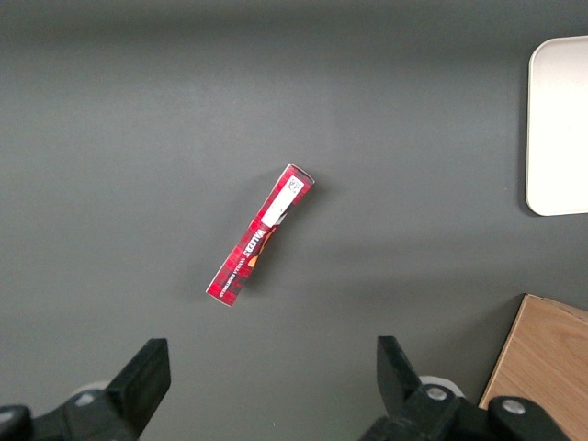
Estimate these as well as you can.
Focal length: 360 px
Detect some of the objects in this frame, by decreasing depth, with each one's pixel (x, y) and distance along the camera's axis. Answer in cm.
white plastic tray: [557, 176], 56.0 cm
red plaid box: [293, 184], 46.7 cm

